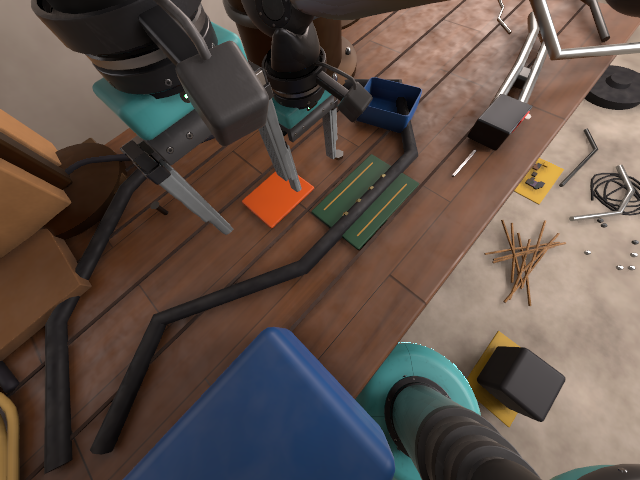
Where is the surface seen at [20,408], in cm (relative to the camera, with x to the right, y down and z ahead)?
(-51.8, 29.2, 40.3)

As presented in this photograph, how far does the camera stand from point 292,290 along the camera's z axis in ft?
1.433

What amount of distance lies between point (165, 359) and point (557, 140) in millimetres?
2130

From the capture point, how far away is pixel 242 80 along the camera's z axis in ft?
0.269

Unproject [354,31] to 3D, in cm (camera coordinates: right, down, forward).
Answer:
(10.9, -66.0, 73.7)

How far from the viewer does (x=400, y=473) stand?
0.596 metres

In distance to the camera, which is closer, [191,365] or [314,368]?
[314,368]

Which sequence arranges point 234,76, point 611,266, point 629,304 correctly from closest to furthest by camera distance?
1. point 234,76
2. point 629,304
3. point 611,266

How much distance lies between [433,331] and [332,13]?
1.183 m

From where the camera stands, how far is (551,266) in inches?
44.43

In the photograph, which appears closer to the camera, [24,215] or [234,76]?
[234,76]

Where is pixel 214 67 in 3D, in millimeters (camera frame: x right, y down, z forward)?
(-36, -59, 79)

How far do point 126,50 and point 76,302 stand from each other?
583 mm

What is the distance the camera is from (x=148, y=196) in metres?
0.558

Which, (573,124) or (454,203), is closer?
(454,203)

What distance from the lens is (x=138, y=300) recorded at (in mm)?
459

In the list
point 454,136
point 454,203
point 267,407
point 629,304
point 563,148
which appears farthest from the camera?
point 563,148

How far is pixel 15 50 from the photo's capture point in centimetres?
100.0

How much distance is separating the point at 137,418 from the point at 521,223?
5.393 feet

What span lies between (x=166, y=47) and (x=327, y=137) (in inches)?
12.44

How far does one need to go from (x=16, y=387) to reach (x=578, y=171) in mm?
2279

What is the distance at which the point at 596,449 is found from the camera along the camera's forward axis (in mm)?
865

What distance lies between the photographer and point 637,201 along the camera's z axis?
120.4 centimetres
